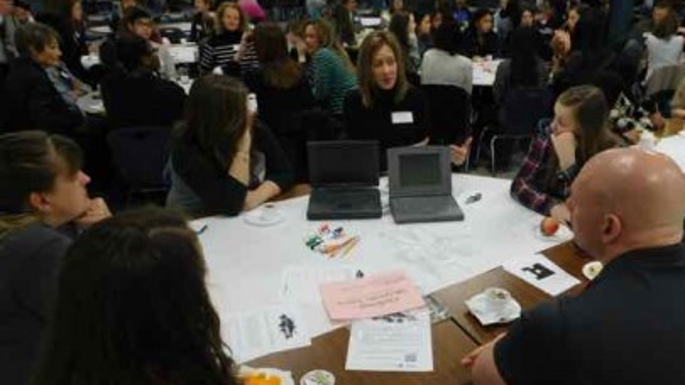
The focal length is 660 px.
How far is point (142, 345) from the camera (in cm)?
114.8
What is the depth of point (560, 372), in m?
1.365
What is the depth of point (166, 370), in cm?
117.0
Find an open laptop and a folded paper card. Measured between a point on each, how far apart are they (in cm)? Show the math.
Open laptop: at (344, 179), depth ≈ 245.6 cm
Folded paper card: at (371, 296), depth ≈ 186.3 cm
Gap across the image ≈ 41.4 cm
Depth gap = 245.6 − 186.3 = 59.3 cm
Straight-line distance = √(gap across the image² + depth gap²) = √(41.4² + 59.3²) = 72.3 cm
